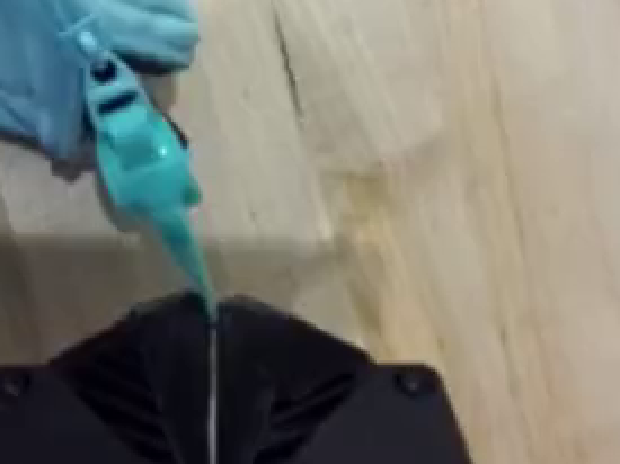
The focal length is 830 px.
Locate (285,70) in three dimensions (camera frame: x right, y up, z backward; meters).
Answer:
(-0.008, 0.048, -0.247)

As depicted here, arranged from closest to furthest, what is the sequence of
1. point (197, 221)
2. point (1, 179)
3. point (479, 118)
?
point (1, 179) < point (197, 221) < point (479, 118)

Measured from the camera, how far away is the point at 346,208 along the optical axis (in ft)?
0.836

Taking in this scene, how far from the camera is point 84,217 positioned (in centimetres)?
22.7

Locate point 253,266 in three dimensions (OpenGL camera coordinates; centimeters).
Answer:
(-1.7, -1.0, -24.5)

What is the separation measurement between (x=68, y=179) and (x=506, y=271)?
0.142m

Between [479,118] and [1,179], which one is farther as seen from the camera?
[479,118]

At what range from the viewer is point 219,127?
0.240 meters

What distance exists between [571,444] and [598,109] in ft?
0.366

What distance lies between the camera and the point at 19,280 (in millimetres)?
221

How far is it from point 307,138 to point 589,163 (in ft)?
0.322

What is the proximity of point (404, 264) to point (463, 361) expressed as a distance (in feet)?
0.124

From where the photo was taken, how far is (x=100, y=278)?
229 mm

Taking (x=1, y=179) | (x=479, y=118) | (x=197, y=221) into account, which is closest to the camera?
(x=1, y=179)

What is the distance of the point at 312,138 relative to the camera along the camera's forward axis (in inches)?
9.86

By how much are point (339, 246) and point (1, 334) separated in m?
0.103

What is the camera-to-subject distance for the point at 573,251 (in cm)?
28.4

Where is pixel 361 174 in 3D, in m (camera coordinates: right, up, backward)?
(0.015, 0.017, -0.256)

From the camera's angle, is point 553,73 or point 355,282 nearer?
point 355,282

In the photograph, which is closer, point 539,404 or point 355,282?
point 355,282

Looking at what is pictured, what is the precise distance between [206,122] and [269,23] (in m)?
0.035

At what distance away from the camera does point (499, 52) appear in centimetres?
27.2

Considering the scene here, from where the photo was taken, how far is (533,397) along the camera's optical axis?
11.03 inches
